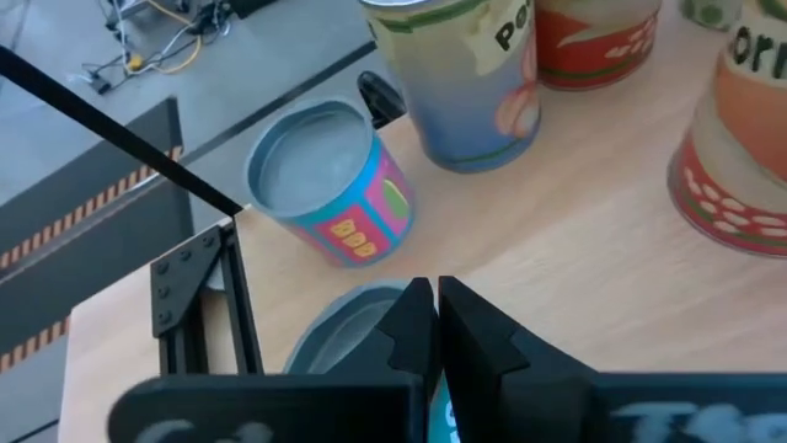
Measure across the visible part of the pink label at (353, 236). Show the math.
Physical span ≈ 2.1 cm
Endpoints: (339, 249), (371, 221)
Apparent span = √((371 - 339)² + (249 - 221)²) = 43 px
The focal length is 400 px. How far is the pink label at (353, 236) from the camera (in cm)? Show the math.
Depth = focal length · physical span / apparent span = 400 · 2.1 / 43 = 19.5 cm
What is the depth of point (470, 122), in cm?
17.8
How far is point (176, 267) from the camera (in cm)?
28.0
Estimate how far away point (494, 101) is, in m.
0.170
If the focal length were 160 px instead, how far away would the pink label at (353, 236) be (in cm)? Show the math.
Depth = focal length · physical span / apparent span = 160 · 2.1 / 43 = 7.8 cm
